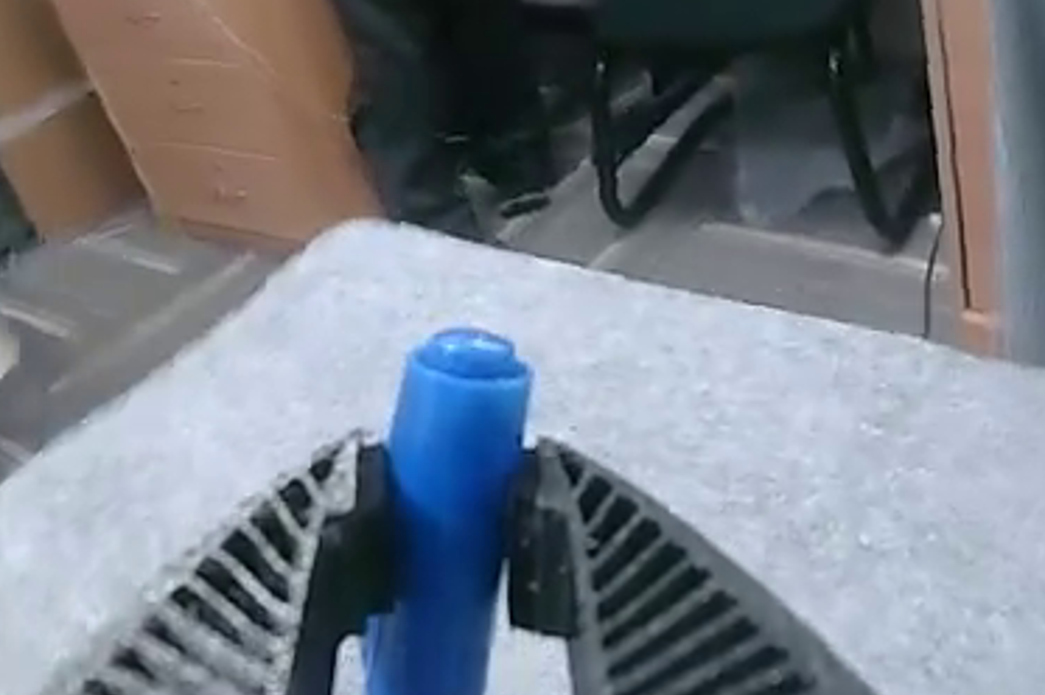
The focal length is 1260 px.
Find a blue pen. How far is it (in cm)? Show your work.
Position in the image: (463, 399)
Edge pixels: (366, 639), (488, 655)
Apparent span = sqrt((488 - 366)**2 + (655 - 639)**2) = 123 px
Actual span ~ 1.3 cm
Depth = focal length * actual span / apparent span = 1260 * 1.3 / 123 = 13.3 cm
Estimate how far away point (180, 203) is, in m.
2.271
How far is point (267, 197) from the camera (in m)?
2.116
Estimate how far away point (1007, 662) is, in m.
0.401
